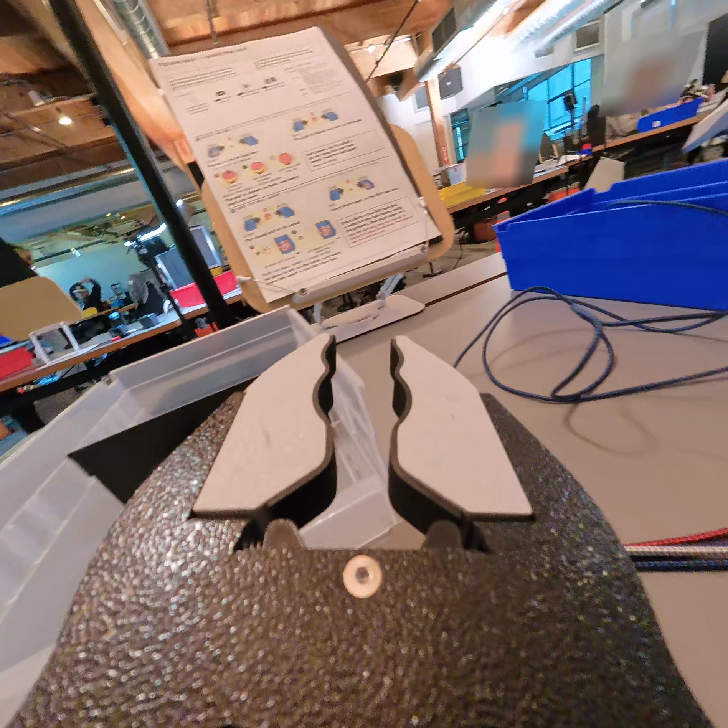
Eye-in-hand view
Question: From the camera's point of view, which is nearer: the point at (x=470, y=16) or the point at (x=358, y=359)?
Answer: point at (x=358, y=359)

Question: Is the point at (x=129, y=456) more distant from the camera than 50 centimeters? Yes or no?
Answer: no

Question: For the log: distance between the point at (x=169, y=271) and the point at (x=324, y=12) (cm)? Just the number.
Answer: 457

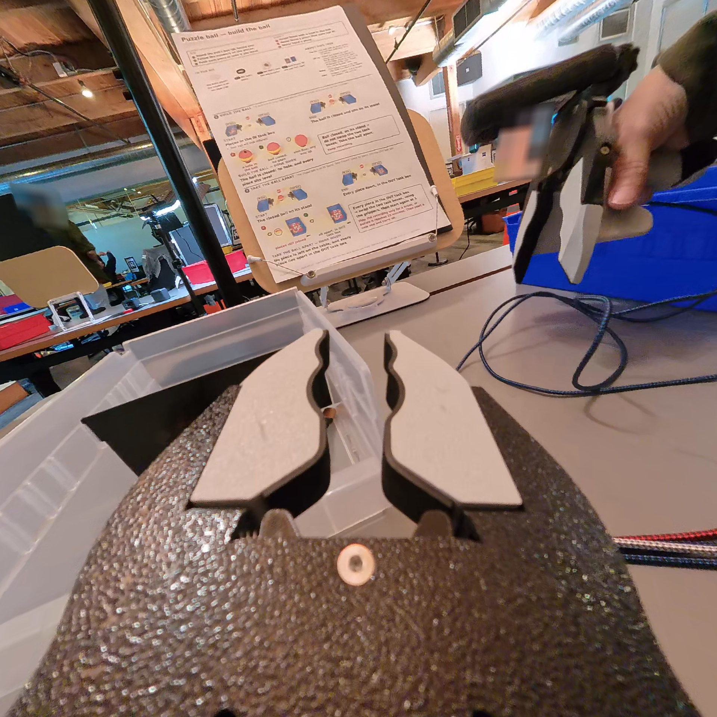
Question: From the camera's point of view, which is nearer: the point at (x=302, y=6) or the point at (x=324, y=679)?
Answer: point at (x=324, y=679)

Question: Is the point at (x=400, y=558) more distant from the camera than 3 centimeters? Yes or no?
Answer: yes

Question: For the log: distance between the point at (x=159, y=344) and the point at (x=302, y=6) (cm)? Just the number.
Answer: 599

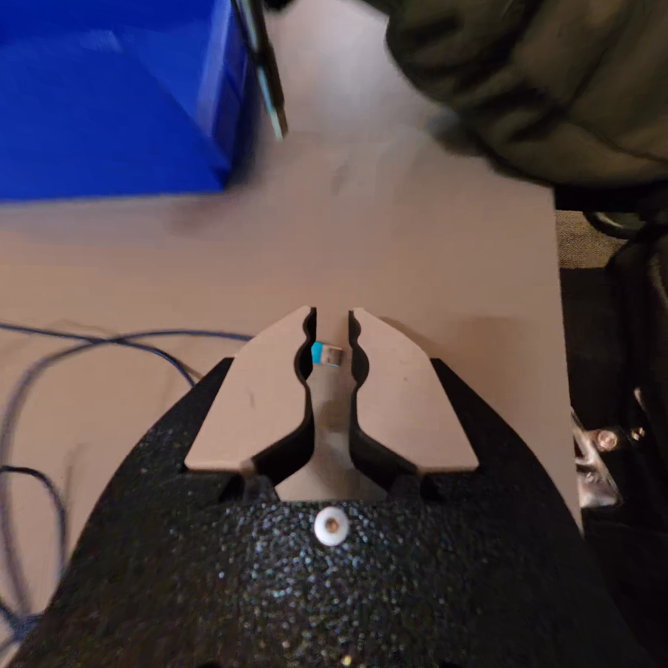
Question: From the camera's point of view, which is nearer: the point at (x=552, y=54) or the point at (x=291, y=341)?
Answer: point at (x=291, y=341)

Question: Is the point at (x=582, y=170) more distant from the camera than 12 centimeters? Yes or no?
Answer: yes

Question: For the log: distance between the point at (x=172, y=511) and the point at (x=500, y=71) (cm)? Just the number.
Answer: 23

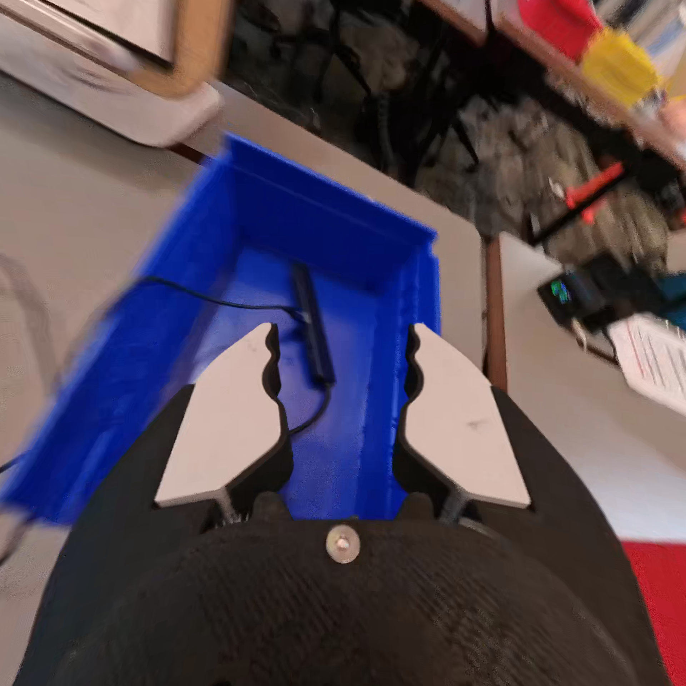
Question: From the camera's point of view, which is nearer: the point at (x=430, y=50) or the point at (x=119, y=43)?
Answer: point at (x=119, y=43)

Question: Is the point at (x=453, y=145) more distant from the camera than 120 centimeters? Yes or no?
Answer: yes

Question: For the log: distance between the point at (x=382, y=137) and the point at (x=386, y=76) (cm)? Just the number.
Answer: 101

